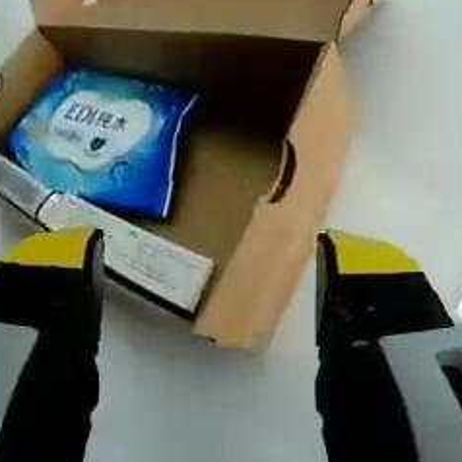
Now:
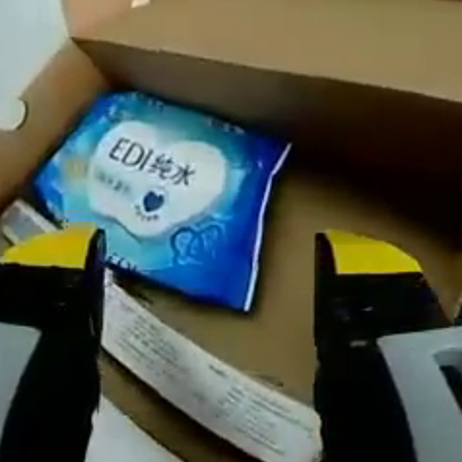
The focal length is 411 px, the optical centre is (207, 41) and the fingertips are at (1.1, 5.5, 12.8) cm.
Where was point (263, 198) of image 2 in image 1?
[175, 133]
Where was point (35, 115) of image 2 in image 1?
[8, 87]
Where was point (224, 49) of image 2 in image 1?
[147, 24]
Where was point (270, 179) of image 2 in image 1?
[181, 119]
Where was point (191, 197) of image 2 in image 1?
[125, 138]
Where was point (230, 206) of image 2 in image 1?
[152, 143]
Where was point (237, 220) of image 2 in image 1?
[157, 151]
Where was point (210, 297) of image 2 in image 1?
[138, 209]
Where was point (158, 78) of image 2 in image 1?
[102, 56]
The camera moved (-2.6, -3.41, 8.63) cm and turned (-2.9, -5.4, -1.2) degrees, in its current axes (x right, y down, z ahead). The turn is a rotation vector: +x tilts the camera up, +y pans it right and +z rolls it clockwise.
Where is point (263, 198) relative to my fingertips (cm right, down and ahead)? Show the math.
Match in image 1: (175, 133)
Lens distortion: too large to triangulate
Depth ≈ 21.0 cm
Right of the camera ≈ 3.0 cm
Down from the camera ≈ 8.6 cm
Offset = (right, down, depth) - fingertips = (3.0, 8.6, 21.0) - (1.1, 5.5, 12.8) = (1.9, 3.1, 8.2) cm
Would closing now pinch that exact spot? no
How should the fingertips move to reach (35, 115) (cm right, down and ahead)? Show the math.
Match in image 1: (8, 87)
Lens distortion: large, but it has little effect on this depth
Without the rotation = (8, 87) rotated by (2.9, 5.4, 1.2) degrees = (54, 61)
Parallax in y = 61 - 115 = -54 px
Pixels from centre = 61 - 41 = 20 px
Depth = (focal length · move down - pixels from centre · move ahead) / parallax = (411 · (-3.41) - 20 · 8.63) / (-54) = (-1401.51 - 172.6) / (-54) = -1574.11 / (-54) = 29.2 cm
Right of the camera ≈ -13.1 cm
Down from the camera ≈ 5.7 cm
Offset = (right, down, depth) - fingertips = (-13.1, 5.7, 29.2) - (1.1, 5.5, 12.8) = (-14.2, 0.2, 16.4) cm
Would closing now pinch that exact spot? no
